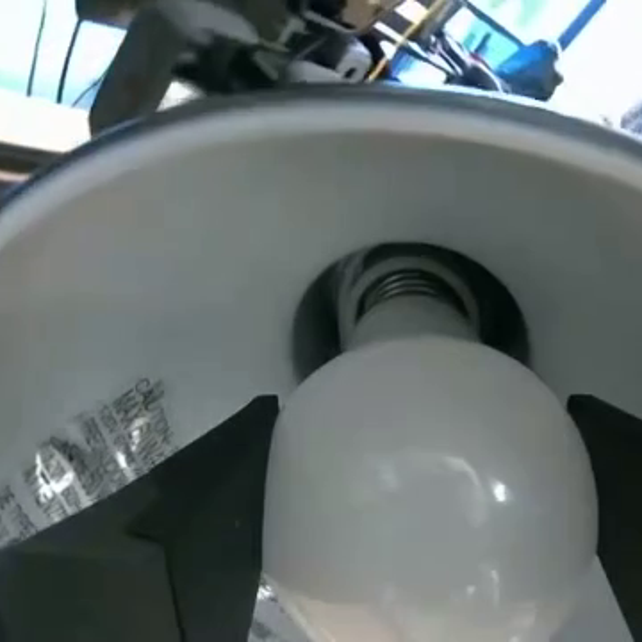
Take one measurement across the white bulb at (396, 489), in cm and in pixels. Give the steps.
Actual size ≈ 4.9 cm
Endpoints: (266, 489), (592, 489)
Size in pixels = 592 − 266 = 326 px
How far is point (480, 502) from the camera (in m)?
0.079
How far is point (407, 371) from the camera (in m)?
0.088
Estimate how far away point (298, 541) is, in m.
0.082
